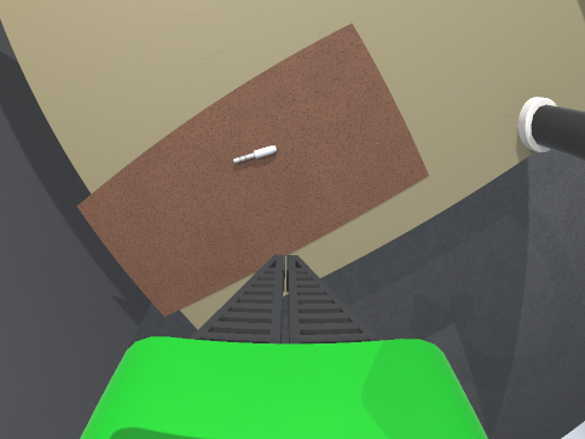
Q1. Guess how far the plug at (256, 154) is from the lens. In mm, please. Reply in plain English.
A1. The plug at (256, 154) appears at a camera distance of 419 mm.

Q2. Between the plug at (256, 154) and point (581, 260), how far is it? In mm, please. Reply in plain English.
A2. Measured point to point, point (581, 260) and the plug at (256, 154) are 1871 mm apart.

Q3. Could you estimate how far point (366, 283) is from the camera? In mm, please. Reply in plain English.
A3. In this image, the depth of point (366, 283) is roughly 1245 mm.

Q4. Find the distance between point (415, 167) and the camera. In mm, please. Reply in plain English.
A4. The distance from the camera to point (415, 167) is 443 mm.

Q5. When you look at this photo, can you tell me which of the two, point (581, 260) or point (142, 207), is positioned farther away from the camera that took it? Reply in plain English.
A5. Measured from the camera, the farther of point (581, 260) and point (142, 207) is point (581, 260).

Q6. Not the pixel distance, the real one: how far is point (236, 344) from point (10, 19)? In mm, please. Reply in plain English.
A6. The vector from point (236, 344) to point (10, 19) has a length of 617 mm.

Q7. How far apart are point (366, 283) and point (142, 207) in real space, point to point? In mm, please. Reply in plain English.
A7. The distance of point (366, 283) from point (142, 207) is about 980 mm.

